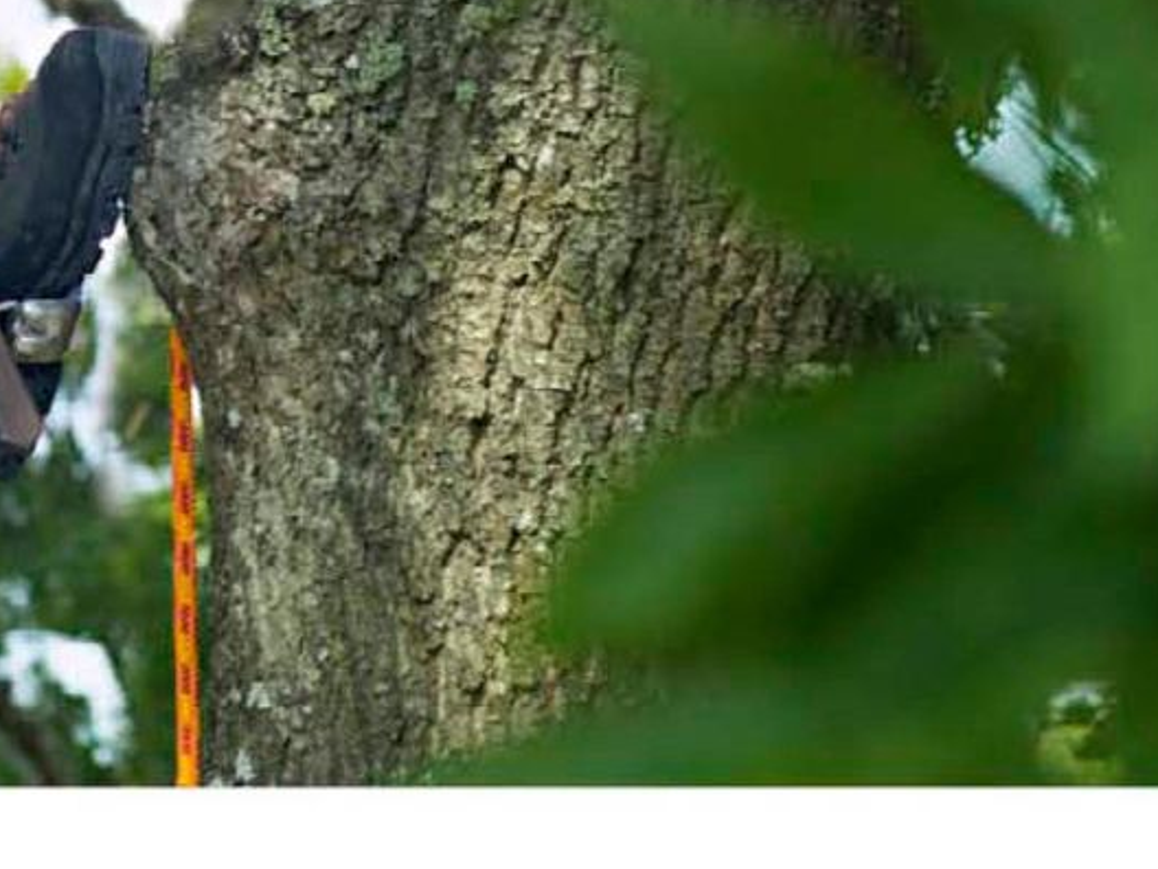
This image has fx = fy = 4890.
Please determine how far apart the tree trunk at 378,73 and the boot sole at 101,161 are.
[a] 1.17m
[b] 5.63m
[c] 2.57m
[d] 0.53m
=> d
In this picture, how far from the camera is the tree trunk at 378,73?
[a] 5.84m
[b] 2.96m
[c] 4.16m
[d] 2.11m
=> c
